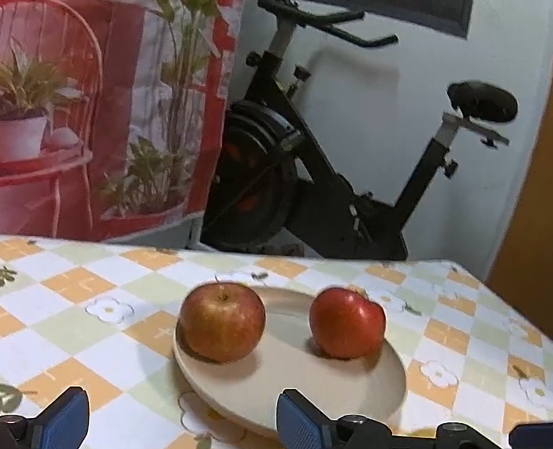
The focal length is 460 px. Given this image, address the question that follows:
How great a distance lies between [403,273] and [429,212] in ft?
3.20

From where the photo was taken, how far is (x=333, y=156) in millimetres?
1649

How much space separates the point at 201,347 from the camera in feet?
1.09

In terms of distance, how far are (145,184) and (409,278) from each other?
2.599 feet

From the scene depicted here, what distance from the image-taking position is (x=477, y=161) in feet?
4.71

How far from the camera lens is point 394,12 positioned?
60.86 inches

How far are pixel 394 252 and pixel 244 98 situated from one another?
673mm

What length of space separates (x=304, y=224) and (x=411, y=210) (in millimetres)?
358

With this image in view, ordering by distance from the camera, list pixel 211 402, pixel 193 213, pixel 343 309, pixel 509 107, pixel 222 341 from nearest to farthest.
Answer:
pixel 211 402, pixel 222 341, pixel 343 309, pixel 509 107, pixel 193 213

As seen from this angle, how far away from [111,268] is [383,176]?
1256 millimetres

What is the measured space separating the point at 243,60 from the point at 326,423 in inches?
59.28

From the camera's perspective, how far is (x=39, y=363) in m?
0.30

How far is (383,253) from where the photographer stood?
1.35 metres

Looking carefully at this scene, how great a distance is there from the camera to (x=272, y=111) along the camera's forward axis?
4.705 feet

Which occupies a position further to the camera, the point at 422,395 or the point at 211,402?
the point at 422,395

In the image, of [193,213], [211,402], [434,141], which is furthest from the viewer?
[193,213]

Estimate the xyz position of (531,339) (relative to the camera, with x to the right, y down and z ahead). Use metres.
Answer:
(0.352, 0.137, 0.545)

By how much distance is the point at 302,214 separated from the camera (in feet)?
4.87

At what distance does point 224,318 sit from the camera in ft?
1.08

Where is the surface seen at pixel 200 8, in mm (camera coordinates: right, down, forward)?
(-176, -584, 1141)

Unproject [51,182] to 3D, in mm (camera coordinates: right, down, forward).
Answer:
(-475, -101, 907)

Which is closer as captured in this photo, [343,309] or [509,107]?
[343,309]

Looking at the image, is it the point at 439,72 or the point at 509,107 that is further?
the point at 439,72
